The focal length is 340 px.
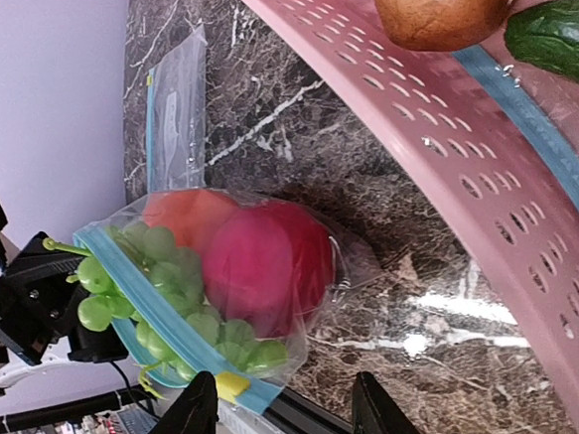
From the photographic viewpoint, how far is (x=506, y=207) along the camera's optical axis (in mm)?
83

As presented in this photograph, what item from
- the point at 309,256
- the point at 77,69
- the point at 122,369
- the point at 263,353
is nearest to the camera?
the point at 263,353

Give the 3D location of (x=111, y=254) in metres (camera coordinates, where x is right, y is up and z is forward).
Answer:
(-0.087, -0.019, 0.151)

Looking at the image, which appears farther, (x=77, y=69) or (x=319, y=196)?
(x=77, y=69)

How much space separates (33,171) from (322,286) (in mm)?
632

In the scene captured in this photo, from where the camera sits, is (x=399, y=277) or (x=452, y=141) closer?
(x=452, y=141)

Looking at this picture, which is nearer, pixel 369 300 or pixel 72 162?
pixel 369 300

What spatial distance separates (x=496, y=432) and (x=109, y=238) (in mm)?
229

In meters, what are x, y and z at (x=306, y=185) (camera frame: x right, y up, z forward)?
(0.011, 0.021, 0.227)

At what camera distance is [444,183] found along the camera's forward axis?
72mm

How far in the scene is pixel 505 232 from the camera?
0.239ft

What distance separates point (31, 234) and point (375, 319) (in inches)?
25.05

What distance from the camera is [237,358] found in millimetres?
133

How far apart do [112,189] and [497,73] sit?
2.227 feet

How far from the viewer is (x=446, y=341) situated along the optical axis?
6.19 inches

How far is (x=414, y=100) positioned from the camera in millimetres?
107

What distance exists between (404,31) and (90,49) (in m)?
0.709

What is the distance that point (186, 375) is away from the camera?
0.466 feet

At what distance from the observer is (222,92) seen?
11.68 inches

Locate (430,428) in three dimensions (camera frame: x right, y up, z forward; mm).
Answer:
(84, -126, 164)

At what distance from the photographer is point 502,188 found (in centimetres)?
9.1

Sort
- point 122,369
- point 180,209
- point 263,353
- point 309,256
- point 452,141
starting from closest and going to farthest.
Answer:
point 452,141 → point 263,353 → point 309,256 → point 180,209 → point 122,369

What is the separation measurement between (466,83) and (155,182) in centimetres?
40.5
